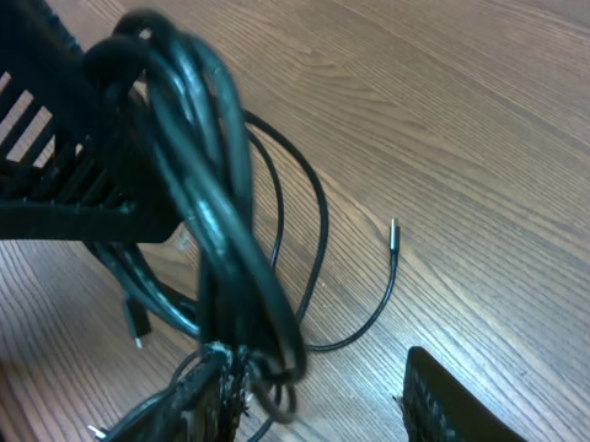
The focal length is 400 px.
> How deep is the small plug located at (395, 221) relative to the fingertips, in the gripper's pointing direction?
28.3 cm.
> Horizontally speaking, is the small plug located at (395, 221) right of the tool tip? Reply YES or NO.
YES.
